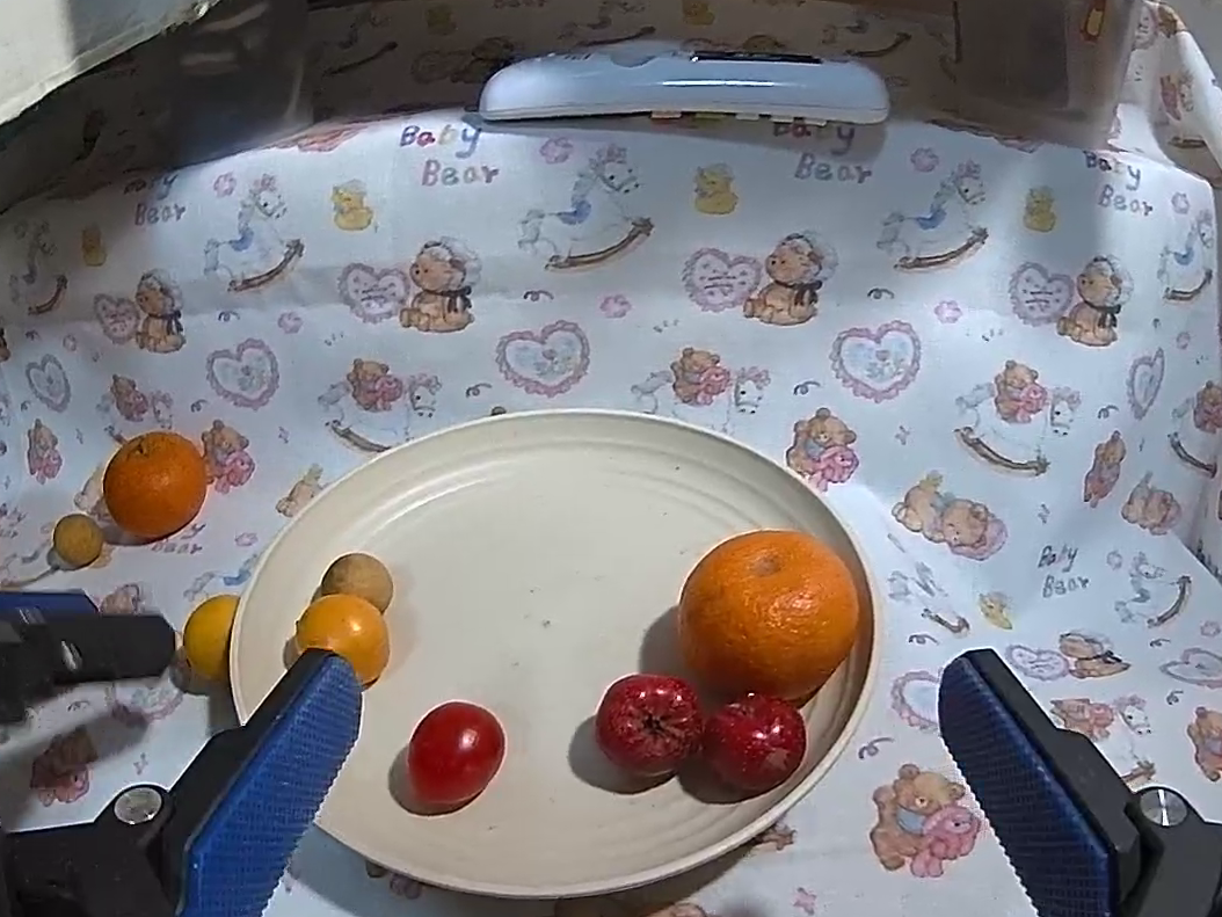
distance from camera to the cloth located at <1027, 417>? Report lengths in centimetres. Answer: 25.9cm
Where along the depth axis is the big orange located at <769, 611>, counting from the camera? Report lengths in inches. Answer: 6.9in
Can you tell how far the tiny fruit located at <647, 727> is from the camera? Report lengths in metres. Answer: 0.167m
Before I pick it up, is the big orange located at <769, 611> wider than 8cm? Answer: no
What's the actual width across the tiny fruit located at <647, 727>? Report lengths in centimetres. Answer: 2.7cm
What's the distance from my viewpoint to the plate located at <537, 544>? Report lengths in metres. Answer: 0.248m
